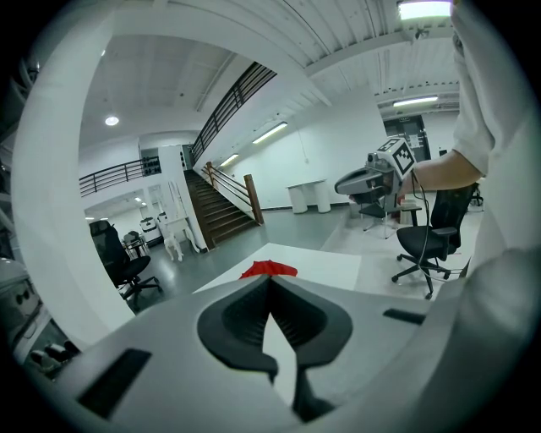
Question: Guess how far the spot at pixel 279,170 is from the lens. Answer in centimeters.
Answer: 387.5

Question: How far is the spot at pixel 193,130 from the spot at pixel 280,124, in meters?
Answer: 5.421

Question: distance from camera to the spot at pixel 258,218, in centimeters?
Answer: 321.6

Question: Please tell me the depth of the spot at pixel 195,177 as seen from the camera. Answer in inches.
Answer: 189.6

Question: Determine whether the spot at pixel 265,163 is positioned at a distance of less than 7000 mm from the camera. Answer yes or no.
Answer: yes

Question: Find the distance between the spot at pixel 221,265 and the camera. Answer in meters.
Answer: 1.708

